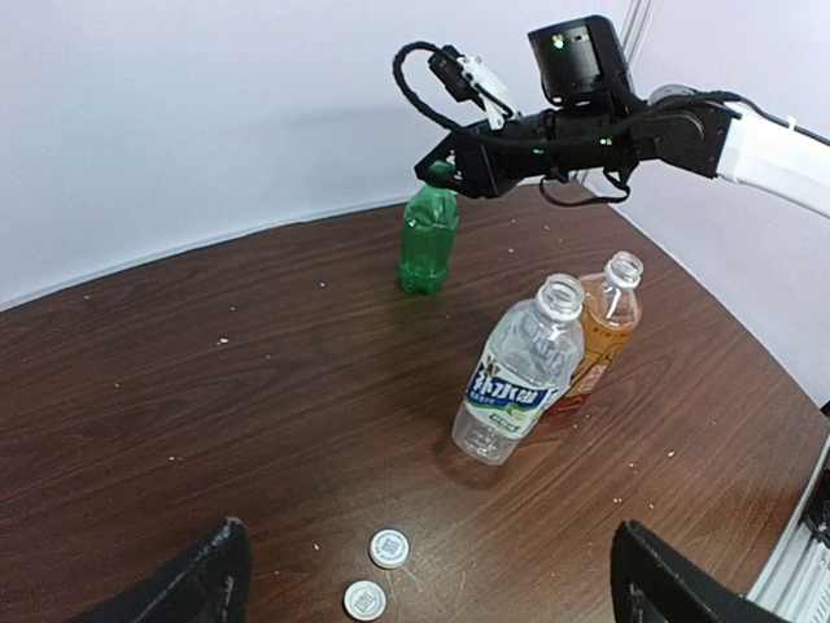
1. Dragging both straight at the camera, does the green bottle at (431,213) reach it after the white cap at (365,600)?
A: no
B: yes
B
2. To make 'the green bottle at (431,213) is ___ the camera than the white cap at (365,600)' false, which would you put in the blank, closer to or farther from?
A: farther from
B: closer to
B
